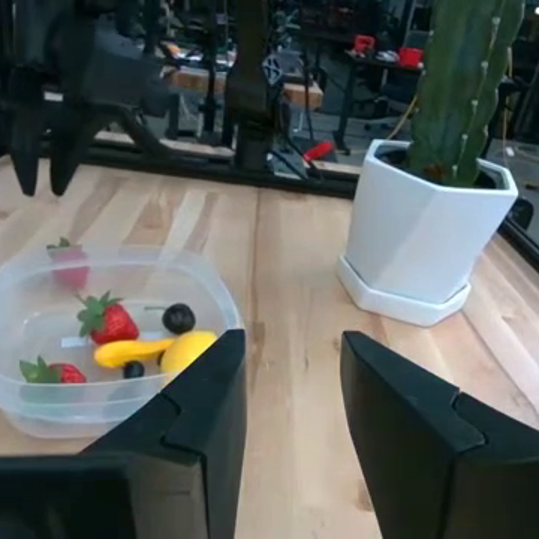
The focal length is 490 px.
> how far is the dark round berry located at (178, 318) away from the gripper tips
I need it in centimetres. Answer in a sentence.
The straight-line distance between the gripper tips and the dark round berry located at (178, 318) is 28 centimetres.
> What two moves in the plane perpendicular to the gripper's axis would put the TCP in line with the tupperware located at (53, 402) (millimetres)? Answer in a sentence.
The sideways and vertical offset from the gripper's axis to the tupperware located at (53, 402) is 120 millimetres to the left and 101 millimetres down.
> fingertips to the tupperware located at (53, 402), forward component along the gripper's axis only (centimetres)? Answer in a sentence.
The fingertips would come level with the tupperware located at (53, 402) after a forward move of 12 centimetres.
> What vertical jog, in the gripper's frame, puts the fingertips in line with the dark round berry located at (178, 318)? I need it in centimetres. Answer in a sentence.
The up/down move of the end effector in its own frame that lines it up with the dark round berry located at (178, 318) is 11 centimetres down.
